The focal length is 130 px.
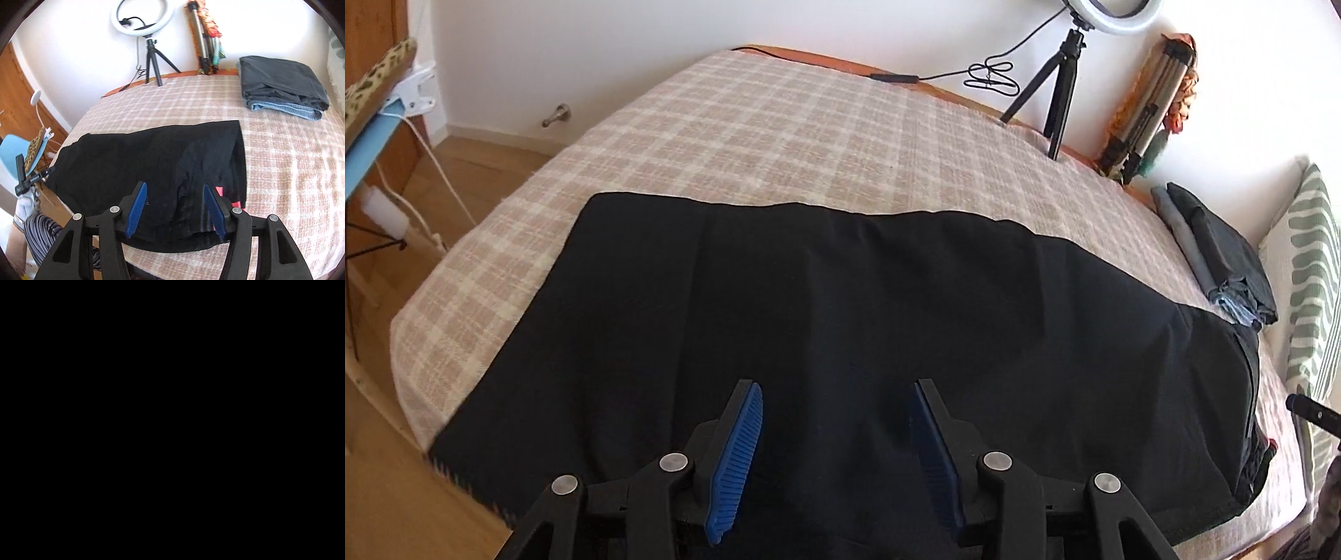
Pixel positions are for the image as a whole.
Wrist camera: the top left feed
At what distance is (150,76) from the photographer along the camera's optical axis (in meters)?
0.53

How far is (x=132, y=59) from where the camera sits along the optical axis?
528 millimetres

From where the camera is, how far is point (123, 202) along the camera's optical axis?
82 millimetres

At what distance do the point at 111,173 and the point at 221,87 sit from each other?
0.38 metres

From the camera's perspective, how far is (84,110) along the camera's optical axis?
3.382 feet

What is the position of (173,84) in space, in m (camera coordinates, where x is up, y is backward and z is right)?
(0.230, -0.440, 0.000)

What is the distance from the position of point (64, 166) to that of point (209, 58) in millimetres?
637

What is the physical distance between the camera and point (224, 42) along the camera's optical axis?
35.5 centimetres

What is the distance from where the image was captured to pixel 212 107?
0.997ft

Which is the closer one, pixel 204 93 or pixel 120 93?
pixel 204 93

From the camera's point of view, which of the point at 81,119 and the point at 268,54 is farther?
the point at 81,119

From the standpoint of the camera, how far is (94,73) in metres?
0.65

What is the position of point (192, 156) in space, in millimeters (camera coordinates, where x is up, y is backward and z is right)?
(-10, -177, 26)

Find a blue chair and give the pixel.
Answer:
[13, 151]

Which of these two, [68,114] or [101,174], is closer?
[101,174]

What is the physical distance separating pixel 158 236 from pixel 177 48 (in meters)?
0.60

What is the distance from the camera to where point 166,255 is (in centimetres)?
14.4

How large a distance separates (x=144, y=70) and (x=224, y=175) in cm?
53.1
